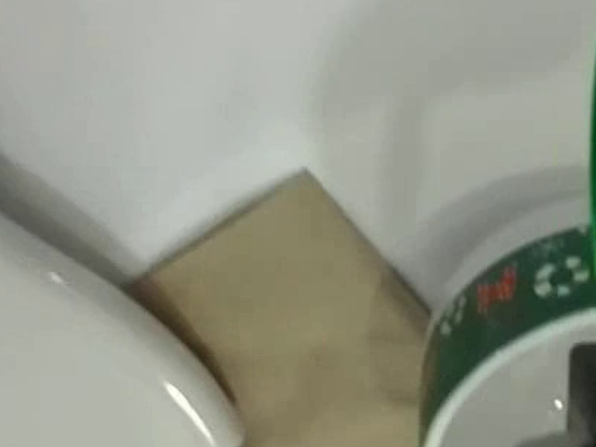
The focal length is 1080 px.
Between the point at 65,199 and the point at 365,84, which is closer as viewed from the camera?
the point at 365,84

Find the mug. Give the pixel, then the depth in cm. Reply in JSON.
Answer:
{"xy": [505, 299], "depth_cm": 28.7}

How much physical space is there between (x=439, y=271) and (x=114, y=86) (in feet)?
0.40

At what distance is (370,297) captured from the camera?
374 millimetres

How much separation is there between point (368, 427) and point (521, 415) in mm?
135

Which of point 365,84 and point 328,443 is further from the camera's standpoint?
point 328,443

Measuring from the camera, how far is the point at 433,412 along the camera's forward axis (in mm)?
286

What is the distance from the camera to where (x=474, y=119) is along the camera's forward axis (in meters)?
0.34

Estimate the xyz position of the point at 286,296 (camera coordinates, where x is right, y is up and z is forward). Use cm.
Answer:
(-0.4, -2.5, 37.5)

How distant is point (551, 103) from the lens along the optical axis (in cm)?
33.5

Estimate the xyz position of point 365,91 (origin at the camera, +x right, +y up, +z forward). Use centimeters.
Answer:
(2.2, 4.1, 33.9)

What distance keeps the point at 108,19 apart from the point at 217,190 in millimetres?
63

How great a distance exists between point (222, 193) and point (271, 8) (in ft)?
0.21

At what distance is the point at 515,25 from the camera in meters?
0.32

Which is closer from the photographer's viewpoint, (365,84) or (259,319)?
(365,84)

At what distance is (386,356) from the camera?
38.5 cm

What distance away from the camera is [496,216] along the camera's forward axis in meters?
0.36

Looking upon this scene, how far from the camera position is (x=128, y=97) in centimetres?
34.7
